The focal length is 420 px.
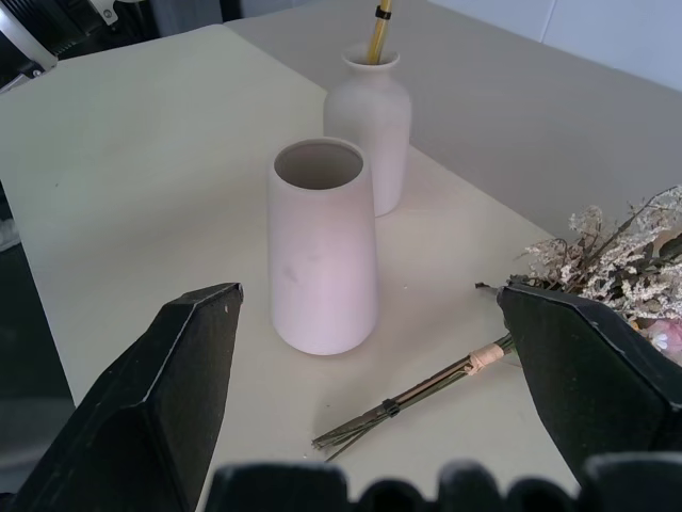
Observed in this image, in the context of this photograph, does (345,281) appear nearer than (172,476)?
No

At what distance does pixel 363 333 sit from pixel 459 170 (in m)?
0.249

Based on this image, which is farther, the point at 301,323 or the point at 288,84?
the point at 288,84

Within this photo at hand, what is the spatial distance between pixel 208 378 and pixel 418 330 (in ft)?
0.841

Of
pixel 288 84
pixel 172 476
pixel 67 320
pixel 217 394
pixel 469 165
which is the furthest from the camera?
pixel 288 84

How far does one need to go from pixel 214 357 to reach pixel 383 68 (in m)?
0.294

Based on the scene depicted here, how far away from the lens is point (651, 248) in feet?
0.924

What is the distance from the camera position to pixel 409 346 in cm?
30.8

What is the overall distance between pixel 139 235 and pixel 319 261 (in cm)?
22.9

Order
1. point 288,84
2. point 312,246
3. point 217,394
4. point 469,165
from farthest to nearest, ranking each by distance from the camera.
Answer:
point 288,84
point 469,165
point 312,246
point 217,394

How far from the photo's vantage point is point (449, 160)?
47.4 centimetres

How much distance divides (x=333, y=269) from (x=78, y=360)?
20.4 cm

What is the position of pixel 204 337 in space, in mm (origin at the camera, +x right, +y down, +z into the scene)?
(-24, 15, 77)

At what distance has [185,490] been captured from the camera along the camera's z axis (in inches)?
2.59

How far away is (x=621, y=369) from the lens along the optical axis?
0.209ft

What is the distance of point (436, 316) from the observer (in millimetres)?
327

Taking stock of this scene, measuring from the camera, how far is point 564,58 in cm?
68.2

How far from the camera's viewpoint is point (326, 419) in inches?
10.64

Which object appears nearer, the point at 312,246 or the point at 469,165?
the point at 312,246

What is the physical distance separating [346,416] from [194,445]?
216 millimetres

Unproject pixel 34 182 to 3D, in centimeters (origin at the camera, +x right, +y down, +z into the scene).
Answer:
(-32.2, -7.7, 44.4)

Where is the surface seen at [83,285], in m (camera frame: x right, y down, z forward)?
(-0.211, 0.026, 0.348)

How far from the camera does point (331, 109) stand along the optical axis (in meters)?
0.345
